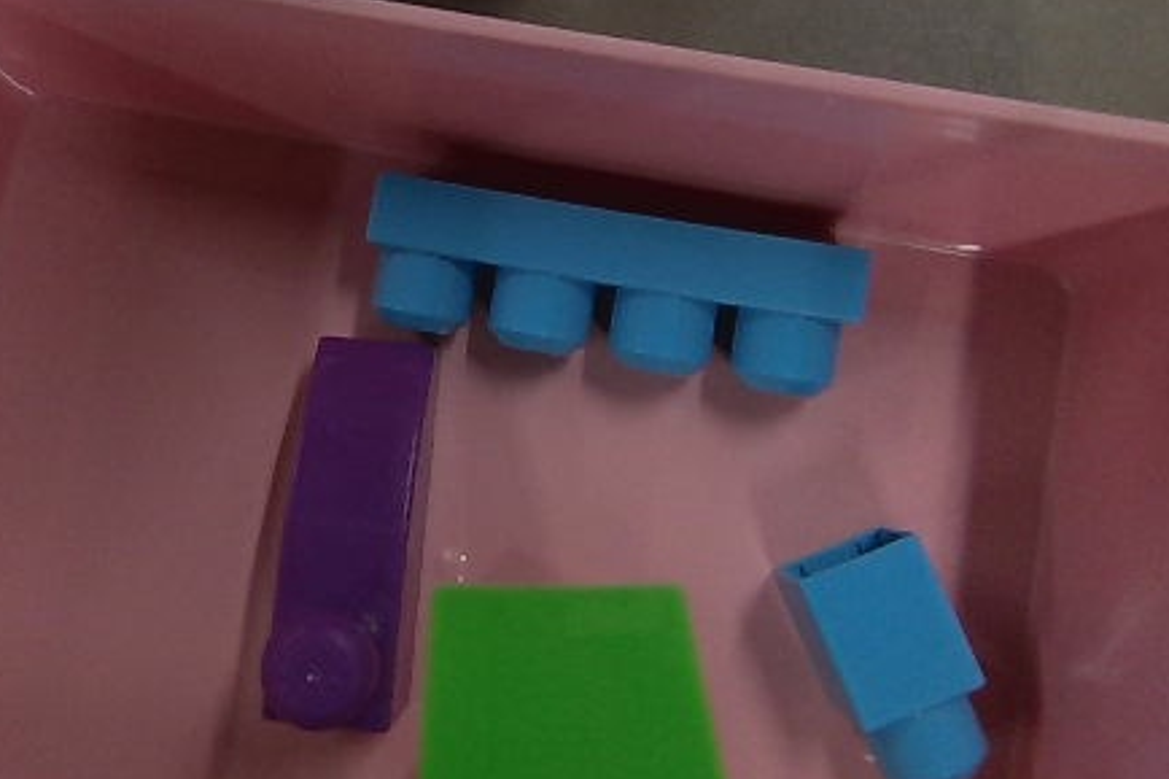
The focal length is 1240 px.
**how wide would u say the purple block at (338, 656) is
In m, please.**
0.03

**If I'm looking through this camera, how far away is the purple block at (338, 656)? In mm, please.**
280

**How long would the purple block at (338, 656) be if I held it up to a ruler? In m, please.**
0.09

